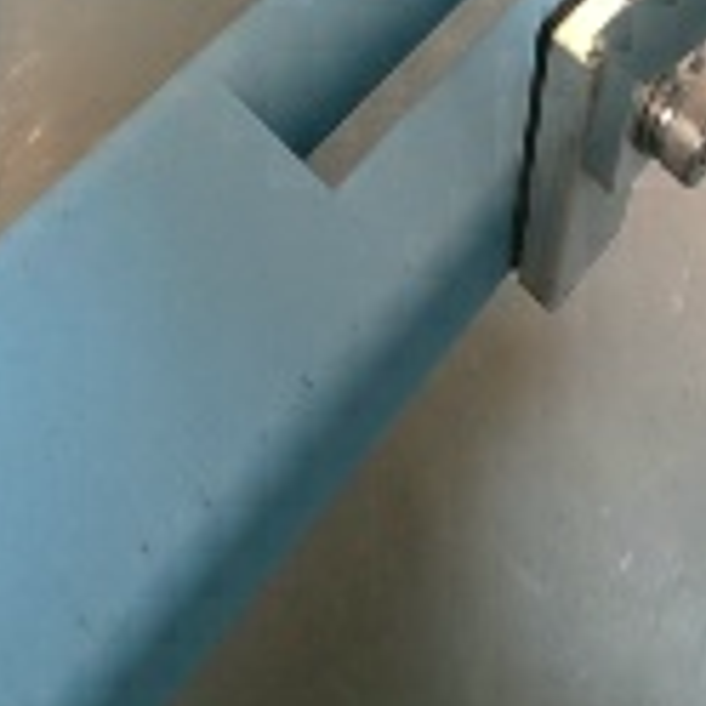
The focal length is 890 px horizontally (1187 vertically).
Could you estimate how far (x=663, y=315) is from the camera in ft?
0.693

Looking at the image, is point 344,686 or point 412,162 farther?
point 344,686

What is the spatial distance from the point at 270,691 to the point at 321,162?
10.2 centimetres

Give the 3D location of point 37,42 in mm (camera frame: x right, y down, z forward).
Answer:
(-89, -66, 250)

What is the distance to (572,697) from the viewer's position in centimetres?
17.8

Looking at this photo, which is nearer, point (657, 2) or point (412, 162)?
point (657, 2)

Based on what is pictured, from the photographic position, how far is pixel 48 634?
0.335 feet

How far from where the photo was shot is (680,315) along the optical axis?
211mm

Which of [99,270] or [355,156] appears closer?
[99,270]

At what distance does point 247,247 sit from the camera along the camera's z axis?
4.85 inches

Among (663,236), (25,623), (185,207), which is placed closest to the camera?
(25,623)

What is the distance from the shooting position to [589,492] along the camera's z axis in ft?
0.638

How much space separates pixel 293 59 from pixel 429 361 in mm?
44

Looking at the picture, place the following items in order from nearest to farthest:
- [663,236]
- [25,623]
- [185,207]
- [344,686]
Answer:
[25,623], [185,207], [344,686], [663,236]

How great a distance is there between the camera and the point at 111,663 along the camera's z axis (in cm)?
10.2

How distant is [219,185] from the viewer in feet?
0.420

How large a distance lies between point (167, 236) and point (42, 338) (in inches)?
0.77

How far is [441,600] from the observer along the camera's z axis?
18.7cm

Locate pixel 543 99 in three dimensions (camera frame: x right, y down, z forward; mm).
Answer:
(25, -25, 115)

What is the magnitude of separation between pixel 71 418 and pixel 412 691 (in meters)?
0.093

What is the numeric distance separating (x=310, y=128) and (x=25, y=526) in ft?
0.219

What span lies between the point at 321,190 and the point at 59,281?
37 millimetres

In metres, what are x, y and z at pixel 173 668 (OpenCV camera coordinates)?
(-0.021, 0.028, 0.109)
